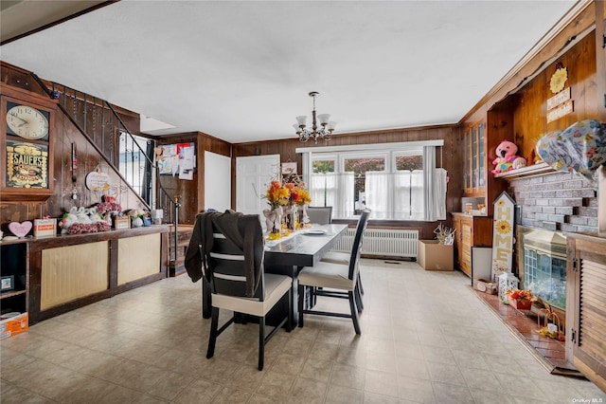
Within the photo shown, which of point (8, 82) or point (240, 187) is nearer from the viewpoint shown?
point (8, 82)

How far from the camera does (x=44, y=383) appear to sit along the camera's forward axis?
5.45 feet

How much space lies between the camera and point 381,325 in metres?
2.42

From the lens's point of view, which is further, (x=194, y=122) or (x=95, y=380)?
(x=194, y=122)

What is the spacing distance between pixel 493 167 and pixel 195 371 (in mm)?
4068

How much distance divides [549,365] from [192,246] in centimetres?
269

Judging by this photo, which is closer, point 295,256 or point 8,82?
point 295,256

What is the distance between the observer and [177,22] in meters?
1.93

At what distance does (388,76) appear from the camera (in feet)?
9.18

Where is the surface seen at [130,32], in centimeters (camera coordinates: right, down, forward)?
(-138, -135, 206)

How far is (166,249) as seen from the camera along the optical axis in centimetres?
396

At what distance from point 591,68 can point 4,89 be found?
4993 millimetres

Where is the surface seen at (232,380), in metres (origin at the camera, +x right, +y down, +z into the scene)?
(-0.46, 1.17, 1.69)

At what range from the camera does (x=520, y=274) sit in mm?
2979

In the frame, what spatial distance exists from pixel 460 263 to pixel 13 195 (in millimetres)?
5680

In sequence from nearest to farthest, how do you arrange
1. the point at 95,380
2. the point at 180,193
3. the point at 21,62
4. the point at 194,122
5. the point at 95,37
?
the point at 95,380 < the point at 95,37 < the point at 21,62 < the point at 194,122 < the point at 180,193

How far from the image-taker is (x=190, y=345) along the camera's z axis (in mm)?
2092

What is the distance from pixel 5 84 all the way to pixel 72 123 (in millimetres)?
803

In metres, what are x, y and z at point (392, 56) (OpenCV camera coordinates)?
(0.84, -1.36, 2.41)

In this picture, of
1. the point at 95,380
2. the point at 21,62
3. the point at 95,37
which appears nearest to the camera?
the point at 95,380

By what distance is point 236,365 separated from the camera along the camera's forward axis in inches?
72.6

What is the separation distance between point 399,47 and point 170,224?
15.3ft

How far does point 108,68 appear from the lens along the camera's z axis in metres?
2.62
